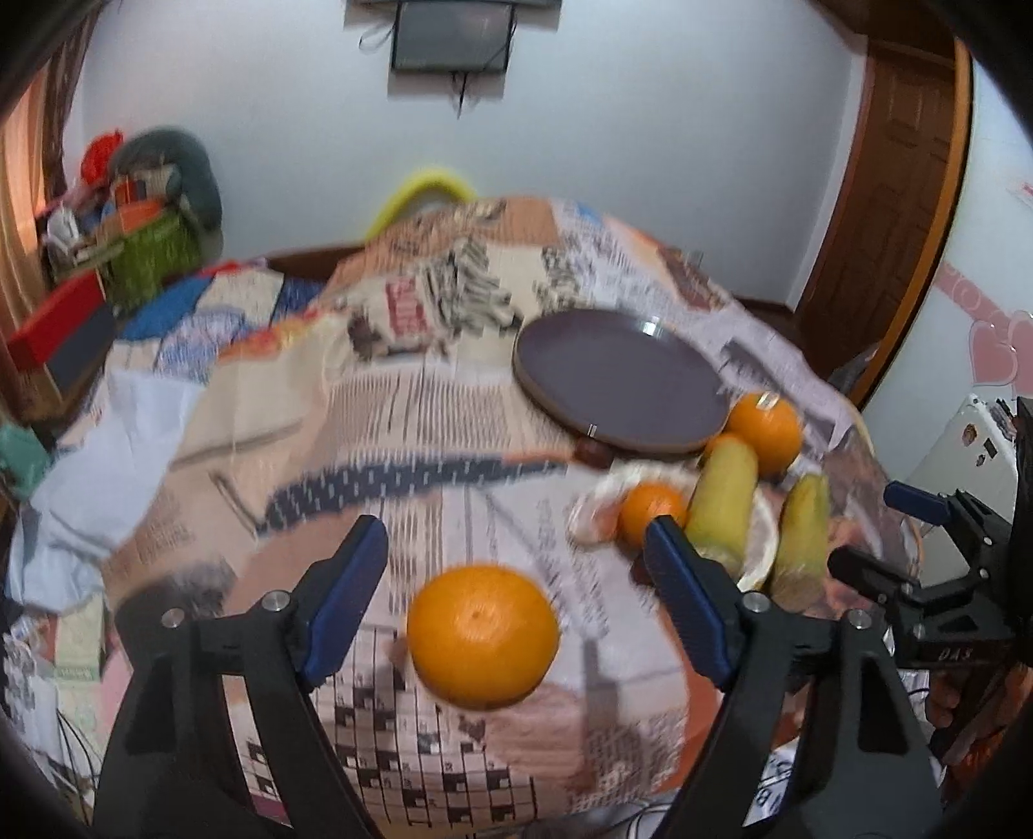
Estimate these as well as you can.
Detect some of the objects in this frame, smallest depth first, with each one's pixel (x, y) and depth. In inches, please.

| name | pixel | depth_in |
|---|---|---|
| orange fruit | [480, 637] | 5.2 |
| orange fruit | [645, 502] | 7.9 |
| white plate | [584, 522] | 8.4 |
| orange fruit | [766, 421] | 9.9 |
| dark gray plate | [621, 380] | 13.2 |

